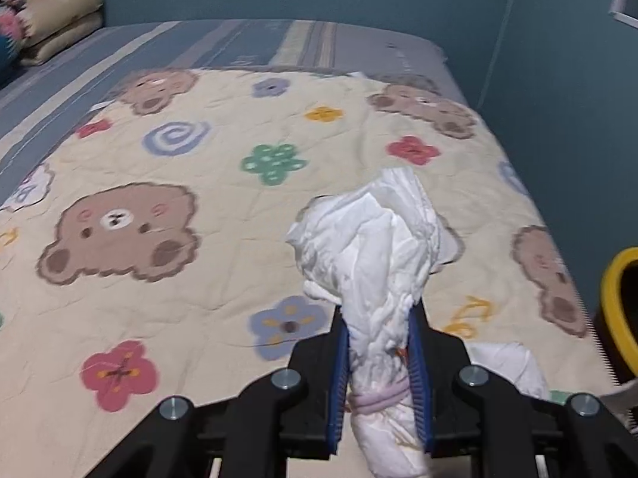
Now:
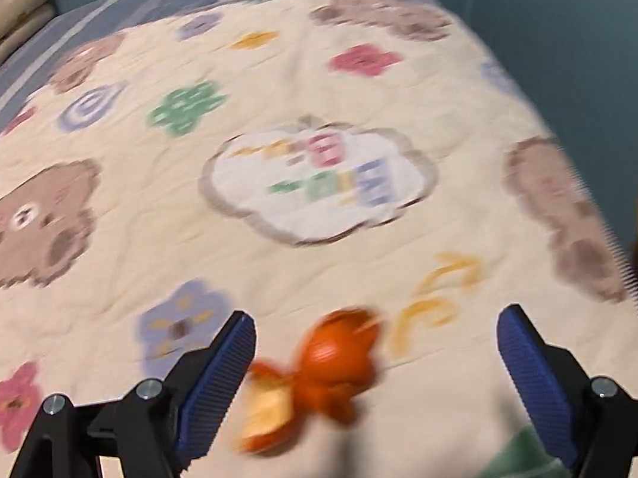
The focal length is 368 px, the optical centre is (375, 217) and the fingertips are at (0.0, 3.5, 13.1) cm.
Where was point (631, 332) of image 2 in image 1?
[587, 356]
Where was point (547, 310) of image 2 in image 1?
[532, 336]
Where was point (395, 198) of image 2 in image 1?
[437, 258]
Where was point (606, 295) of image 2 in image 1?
[572, 332]
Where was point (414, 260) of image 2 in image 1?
[450, 298]
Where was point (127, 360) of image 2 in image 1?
[243, 345]
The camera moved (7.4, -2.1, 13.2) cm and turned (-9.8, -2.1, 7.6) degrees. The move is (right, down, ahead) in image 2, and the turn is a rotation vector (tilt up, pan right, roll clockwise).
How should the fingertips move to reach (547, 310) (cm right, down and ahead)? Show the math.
Match in image 1: (532, 336)
Lens distortion: too large to triangulate
Depth ≈ 22.2 cm
Right of the camera ≈ 11.6 cm
Down from the camera ≈ 6.2 cm
Offset = (right, down, depth) - fingertips = (11.6, 6.2, 22.2) - (0.0, 3.5, 13.1) = (11.6, 2.7, 9.1) cm
Between the fingers? no
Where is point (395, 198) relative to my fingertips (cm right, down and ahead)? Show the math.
Match in image 1: (437, 258)
Lens distortion: small
Corrected for the turn = (437, 258) rotated by (9.8, 2.1, -7.6) degrees = (452, 186)
Disparity in x = 452 - 395 = 57 px
Pixels from centre = 452 - 375 = 77 px
Depth = (focal length · move right - pixels from centre · move ahead) / disparity = (368 · 7.4 - 77 · 13.2) / 57 = (2723.2 - 1016.4) / 57 = 1706.8 / 57 = 29.9 cm
Right of the camera = (x - centre x) · depth / focal length = (395 - 375) · 29.9 / 368 = 1.6 cm
Down from the camera = (y - centre y) · depth / focal length = (198 - 217) · 29.9 / 368 = -1.5 cm
Offset = (right, down, depth) - fingertips = (1.6, -1.5, 29.9) - (0.0, 3.5, 13.1) = (1.6, -5.0, 16.8) cm
Between the fingers? no
